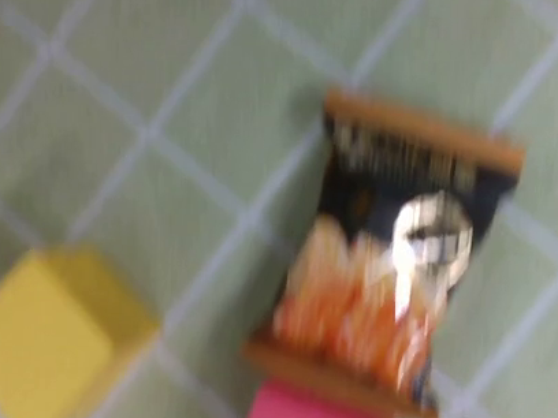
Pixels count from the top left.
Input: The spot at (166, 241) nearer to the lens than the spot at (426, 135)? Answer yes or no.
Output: No
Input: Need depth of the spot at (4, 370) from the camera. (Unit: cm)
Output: 21.9
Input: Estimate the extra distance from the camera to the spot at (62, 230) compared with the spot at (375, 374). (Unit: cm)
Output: 3.9
